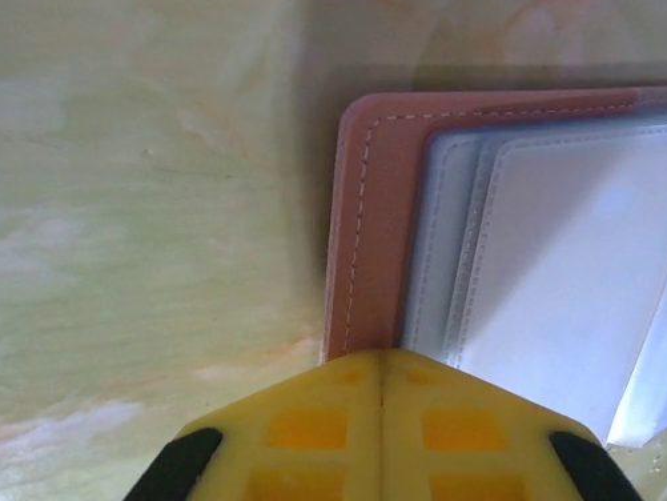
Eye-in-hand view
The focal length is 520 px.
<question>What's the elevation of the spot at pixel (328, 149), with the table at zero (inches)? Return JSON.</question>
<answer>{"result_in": 0.0}</answer>
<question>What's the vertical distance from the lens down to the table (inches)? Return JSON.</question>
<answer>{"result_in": 2.6}</answer>
